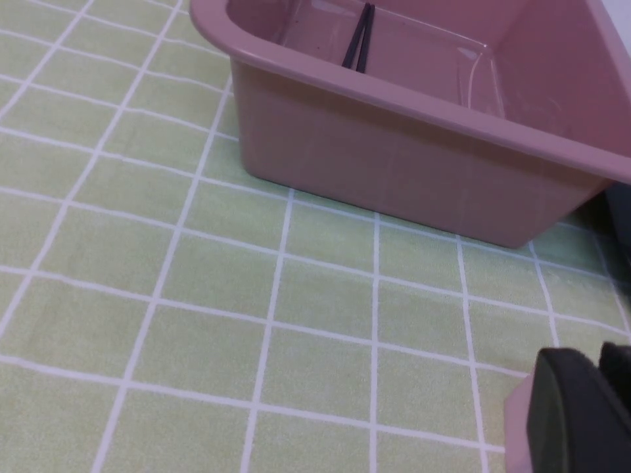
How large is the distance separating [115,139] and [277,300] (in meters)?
0.12

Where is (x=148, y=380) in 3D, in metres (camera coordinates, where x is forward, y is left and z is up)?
(0.220, 0.060, -0.052)

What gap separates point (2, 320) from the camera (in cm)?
22.2

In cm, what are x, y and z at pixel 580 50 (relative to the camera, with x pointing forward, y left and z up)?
(35.4, -16.1, 11.3)

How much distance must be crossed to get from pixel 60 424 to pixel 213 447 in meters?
0.05

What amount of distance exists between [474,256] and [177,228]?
15.3 centimetres

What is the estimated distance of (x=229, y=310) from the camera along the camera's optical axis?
249 millimetres

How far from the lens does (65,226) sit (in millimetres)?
257

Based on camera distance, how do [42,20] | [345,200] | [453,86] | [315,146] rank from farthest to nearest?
[453,86], [42,20], [345,200], [315,146]

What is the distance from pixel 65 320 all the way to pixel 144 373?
36 millimetres

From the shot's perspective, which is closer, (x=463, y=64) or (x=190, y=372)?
(x=190, y=372)

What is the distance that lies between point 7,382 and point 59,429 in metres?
0.03

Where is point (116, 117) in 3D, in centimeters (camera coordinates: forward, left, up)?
(31.1, 10.0, 6.0)

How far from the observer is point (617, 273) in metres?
0.34

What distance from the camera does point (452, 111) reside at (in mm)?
235

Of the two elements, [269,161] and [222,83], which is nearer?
[269,161]

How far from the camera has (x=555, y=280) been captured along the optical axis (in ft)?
1.04

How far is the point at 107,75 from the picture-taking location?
1.091ft

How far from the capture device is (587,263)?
0.34 metres

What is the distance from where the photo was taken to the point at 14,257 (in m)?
0.24

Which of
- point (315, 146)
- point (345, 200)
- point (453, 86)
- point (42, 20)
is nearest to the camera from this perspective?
point (315, 146)

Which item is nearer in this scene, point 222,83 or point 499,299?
point 499,299

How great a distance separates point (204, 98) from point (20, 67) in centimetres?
9.2
